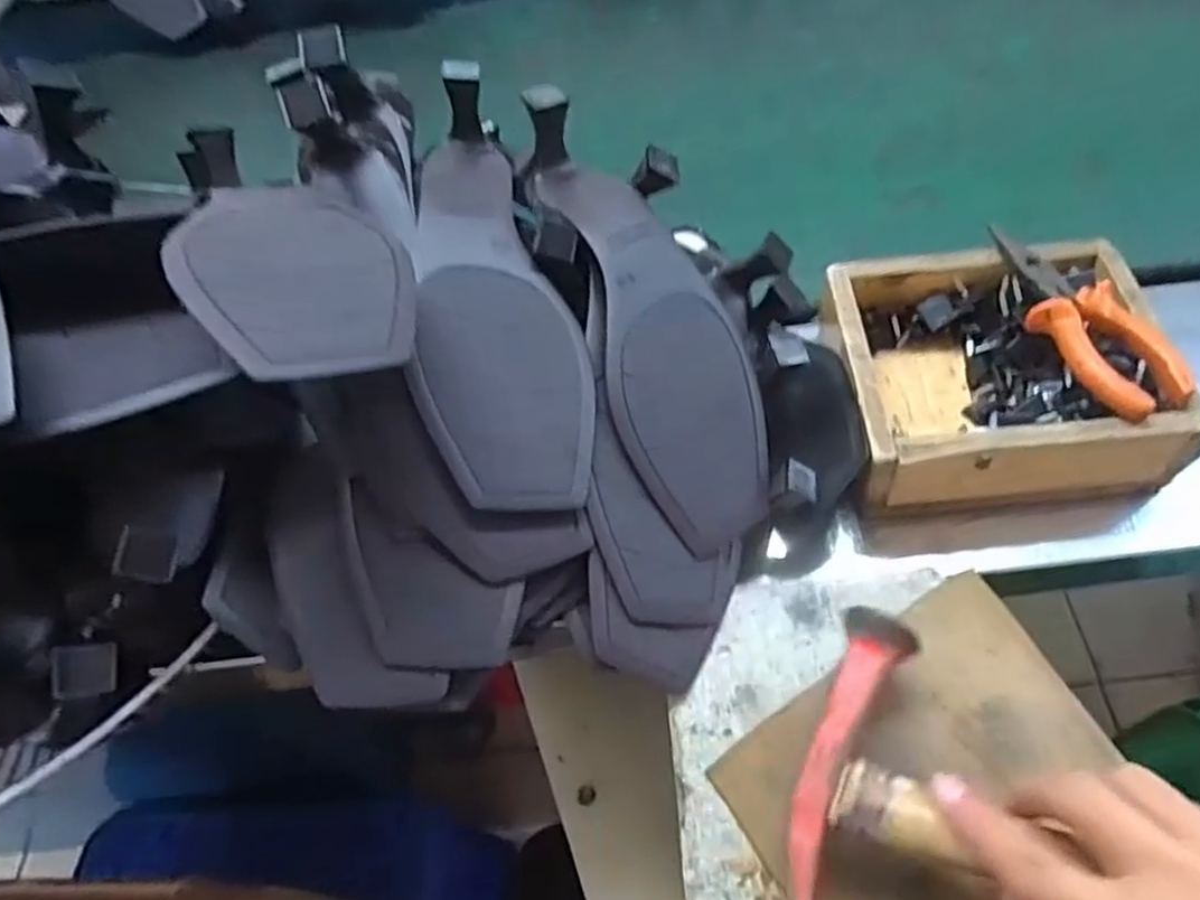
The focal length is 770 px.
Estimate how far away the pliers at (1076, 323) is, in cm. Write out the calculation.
Edge pixels: (988, 226), (1171, 409)
True size across the view ≈ 14.7 cm
Size in pixels = √((1171 - 988)² + (409 - 226)²) = 259 px
Distance = focal length × true size / size in pixels = 770 × 14.7 / 259 = 43.7 cm
